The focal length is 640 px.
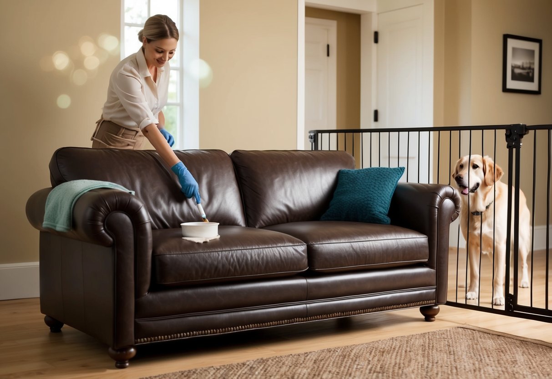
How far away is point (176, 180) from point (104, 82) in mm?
1398

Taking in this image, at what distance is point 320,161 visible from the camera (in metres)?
3.61

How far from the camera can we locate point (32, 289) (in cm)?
386

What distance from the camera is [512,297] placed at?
3.24 m

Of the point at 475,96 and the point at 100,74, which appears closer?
the point at 100,74

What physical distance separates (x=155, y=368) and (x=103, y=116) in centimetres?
150

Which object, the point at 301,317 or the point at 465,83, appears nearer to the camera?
the point at 301,317

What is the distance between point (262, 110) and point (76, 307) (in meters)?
2.61

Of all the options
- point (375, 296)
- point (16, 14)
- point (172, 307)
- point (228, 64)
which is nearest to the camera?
point (172, 307)

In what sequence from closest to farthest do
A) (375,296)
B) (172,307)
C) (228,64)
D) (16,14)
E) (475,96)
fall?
(172,307) → (375,296) → (16,14) → (228,64) → (475,96)

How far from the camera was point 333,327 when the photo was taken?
3.11 meters

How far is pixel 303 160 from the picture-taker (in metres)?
3.56

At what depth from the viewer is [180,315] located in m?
2.48

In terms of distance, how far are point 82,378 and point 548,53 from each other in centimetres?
565

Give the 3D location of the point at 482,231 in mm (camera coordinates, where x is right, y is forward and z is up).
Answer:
(1245, 3834, -251)

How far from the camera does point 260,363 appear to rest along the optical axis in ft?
8.04

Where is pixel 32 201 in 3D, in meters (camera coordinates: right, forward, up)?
(-1.11, 2.90, -0.05)

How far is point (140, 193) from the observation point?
2.92 m

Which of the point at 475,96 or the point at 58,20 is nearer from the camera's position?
the point at 58,20

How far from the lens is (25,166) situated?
385cm

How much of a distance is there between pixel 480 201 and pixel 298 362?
1.88 m

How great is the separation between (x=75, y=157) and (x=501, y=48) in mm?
4530

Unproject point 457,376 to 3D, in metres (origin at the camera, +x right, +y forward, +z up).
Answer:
(0.66, 2.31, -0.68)
